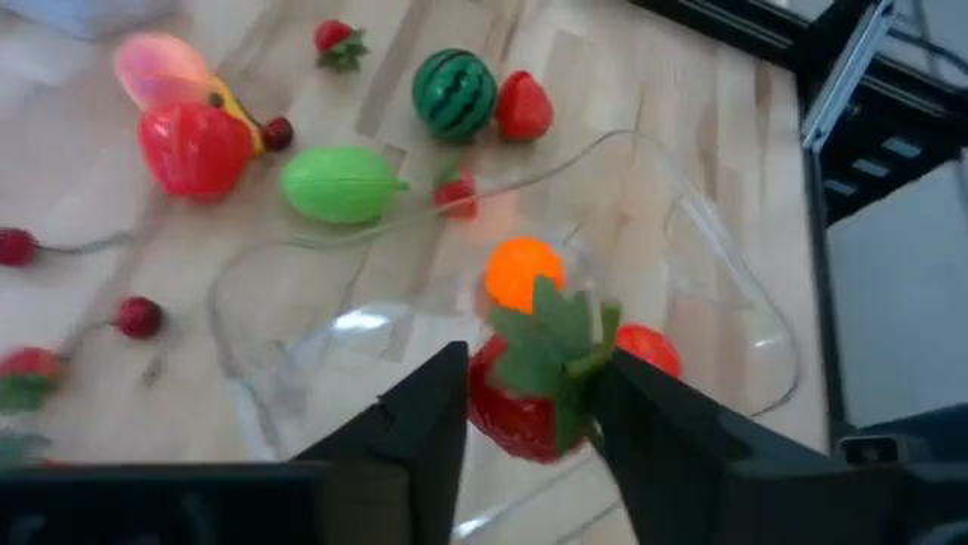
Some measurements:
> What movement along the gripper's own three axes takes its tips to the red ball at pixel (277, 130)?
15.2 cm to the left; 3.6 cm up; 24.3 cm forward
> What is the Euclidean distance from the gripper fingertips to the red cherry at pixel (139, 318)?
24.6 cm
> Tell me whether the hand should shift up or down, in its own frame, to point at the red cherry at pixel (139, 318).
down
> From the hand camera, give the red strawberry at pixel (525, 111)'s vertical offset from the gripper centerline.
4.7 cm up
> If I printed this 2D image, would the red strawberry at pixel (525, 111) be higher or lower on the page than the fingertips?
higher
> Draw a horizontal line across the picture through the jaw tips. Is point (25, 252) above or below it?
above
